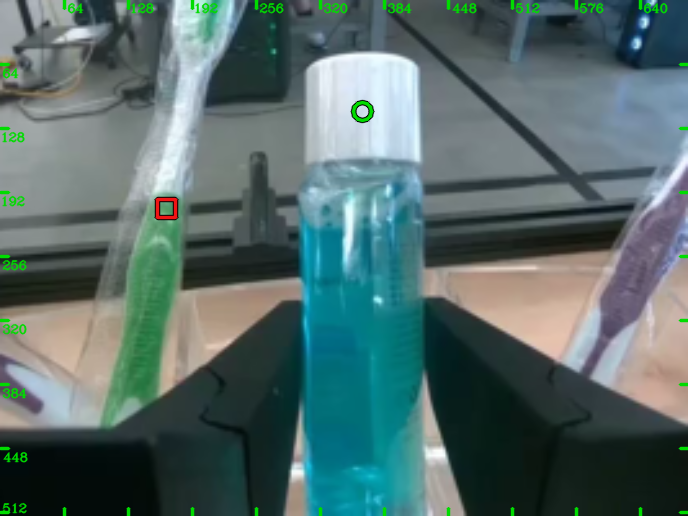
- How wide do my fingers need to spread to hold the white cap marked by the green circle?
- About 0.8 inches across.
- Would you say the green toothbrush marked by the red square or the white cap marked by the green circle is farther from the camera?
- The green toothbrush is the more distant one.
